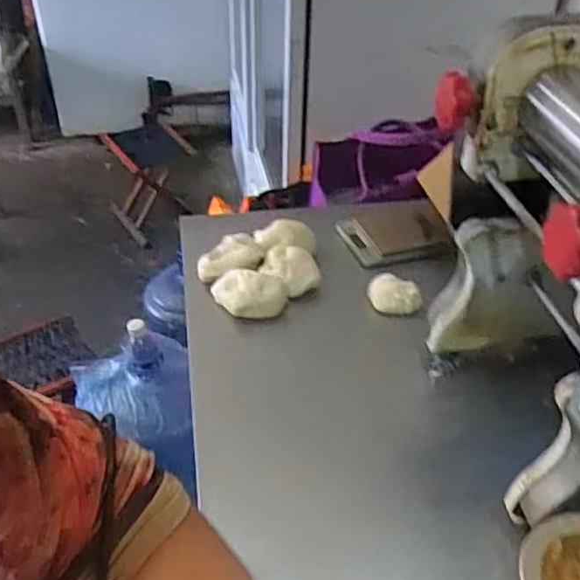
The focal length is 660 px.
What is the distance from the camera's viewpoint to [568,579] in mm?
445

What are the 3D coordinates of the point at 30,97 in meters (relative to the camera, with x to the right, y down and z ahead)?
(-1.025, -0.748, 2.680)

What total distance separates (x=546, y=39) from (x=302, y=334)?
1.334ft

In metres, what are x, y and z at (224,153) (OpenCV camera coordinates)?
(-0.255, -0.521, 2.637)

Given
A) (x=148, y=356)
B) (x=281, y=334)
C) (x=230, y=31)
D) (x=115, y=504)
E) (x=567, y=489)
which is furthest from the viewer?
(x=230, y=31)

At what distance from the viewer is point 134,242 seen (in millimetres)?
2349

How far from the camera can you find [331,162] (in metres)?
1.211

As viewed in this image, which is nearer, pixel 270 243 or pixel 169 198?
pixel 270 243

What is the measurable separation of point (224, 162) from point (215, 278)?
179.5 cm

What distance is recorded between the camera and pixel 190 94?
268.6 cm

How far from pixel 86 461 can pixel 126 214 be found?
7.261 ft

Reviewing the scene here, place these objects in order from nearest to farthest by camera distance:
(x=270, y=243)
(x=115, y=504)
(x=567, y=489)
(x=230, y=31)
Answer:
(x=115, y=504), (x=567, y=489), (x=270, y=243), (x=230, y=31)

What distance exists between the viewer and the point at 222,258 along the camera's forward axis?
2.839 ft

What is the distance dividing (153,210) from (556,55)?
2069 mm

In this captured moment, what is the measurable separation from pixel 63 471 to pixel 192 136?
2.579 meters

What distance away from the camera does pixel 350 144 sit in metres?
1.171

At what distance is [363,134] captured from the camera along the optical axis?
1161 millimetres

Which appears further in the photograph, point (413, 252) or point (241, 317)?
point (413, 252)

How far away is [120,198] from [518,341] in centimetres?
196.4

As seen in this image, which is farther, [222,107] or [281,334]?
[222,107]

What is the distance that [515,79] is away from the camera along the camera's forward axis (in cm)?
57.4

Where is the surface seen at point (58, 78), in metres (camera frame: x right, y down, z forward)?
(-0.901, -0.810, 2.650)

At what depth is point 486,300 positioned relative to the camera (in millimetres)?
724
